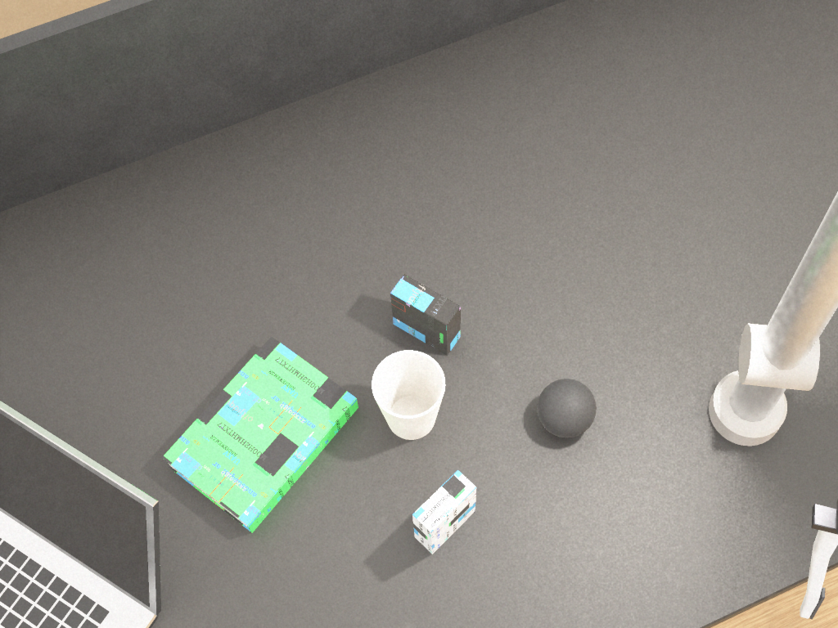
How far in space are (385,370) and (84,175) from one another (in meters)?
0.505

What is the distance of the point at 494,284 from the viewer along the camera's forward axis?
1.471m

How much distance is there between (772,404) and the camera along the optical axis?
51.47 inches

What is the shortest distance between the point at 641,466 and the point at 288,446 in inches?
15.74

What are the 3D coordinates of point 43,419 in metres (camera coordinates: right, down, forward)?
(-0.439, 0.123, 1.409)

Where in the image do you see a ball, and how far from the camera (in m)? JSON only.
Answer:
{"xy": [566, 408], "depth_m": 1.330}

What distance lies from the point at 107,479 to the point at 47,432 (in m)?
0.079

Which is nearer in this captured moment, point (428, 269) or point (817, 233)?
point (817, 233)

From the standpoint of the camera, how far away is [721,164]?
153.8 cm

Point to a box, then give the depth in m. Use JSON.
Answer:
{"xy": [444, 512], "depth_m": 1.255}

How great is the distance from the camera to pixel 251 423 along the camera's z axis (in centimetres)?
136.8

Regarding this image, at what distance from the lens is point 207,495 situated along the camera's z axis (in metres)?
1.362

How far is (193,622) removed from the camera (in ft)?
4.268

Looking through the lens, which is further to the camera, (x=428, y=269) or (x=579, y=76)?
(x=579, y=76)

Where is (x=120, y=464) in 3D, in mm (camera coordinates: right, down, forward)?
(-342, 173, 1382)

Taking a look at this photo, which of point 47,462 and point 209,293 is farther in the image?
point 209,293

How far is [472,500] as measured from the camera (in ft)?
4.258

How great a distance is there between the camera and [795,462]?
4.471 feet

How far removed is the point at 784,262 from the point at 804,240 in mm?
41
